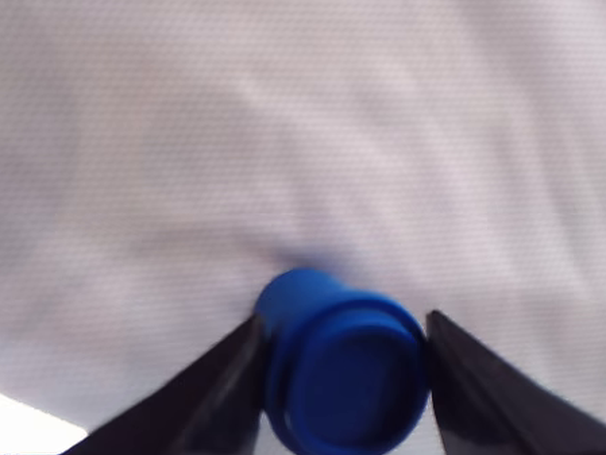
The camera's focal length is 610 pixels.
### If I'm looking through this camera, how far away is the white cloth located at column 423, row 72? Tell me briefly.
Maybe 0.161 metres.

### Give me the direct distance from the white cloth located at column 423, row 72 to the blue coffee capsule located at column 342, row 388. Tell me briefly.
I'd say 0.086 metres.

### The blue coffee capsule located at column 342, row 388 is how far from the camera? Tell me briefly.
I'd say 0.123 metres.

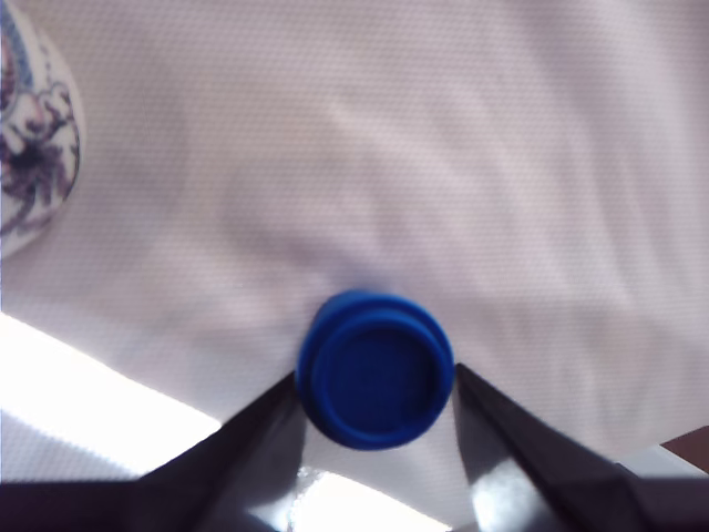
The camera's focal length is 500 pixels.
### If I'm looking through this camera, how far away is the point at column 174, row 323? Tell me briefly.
Maybe 0.143 metres.

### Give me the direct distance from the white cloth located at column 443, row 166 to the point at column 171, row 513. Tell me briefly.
I'd say 0.117 metres.

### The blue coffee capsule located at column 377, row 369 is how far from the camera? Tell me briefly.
I'd say 0.116 metres.

